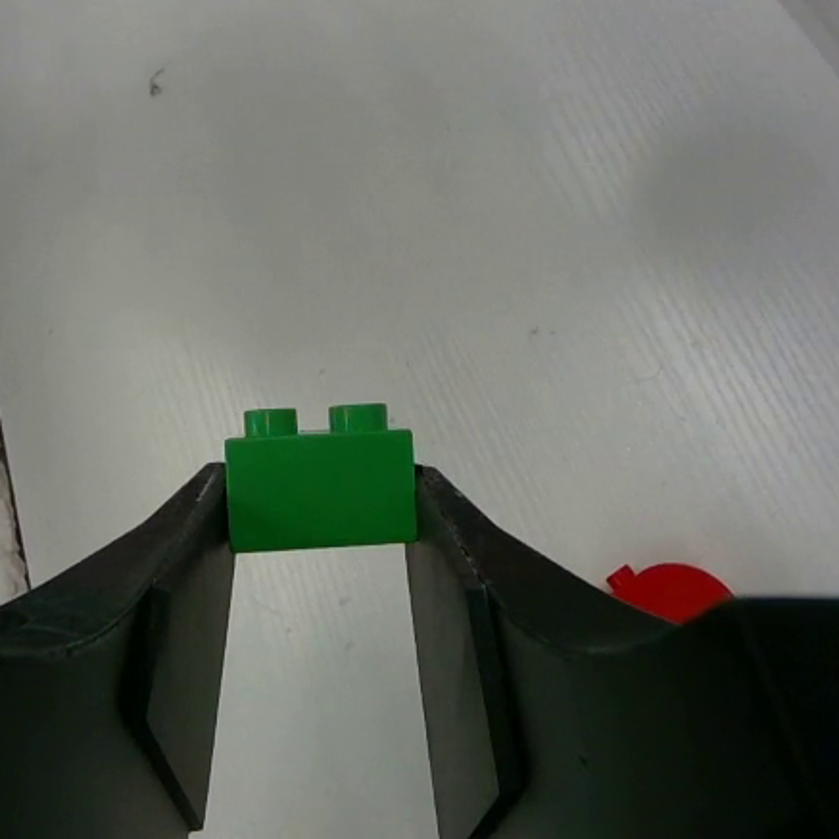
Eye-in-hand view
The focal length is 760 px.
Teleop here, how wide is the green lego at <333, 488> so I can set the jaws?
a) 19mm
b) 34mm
a
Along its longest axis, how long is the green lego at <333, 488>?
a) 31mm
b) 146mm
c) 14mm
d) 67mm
a
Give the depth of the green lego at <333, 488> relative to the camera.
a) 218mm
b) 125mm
b
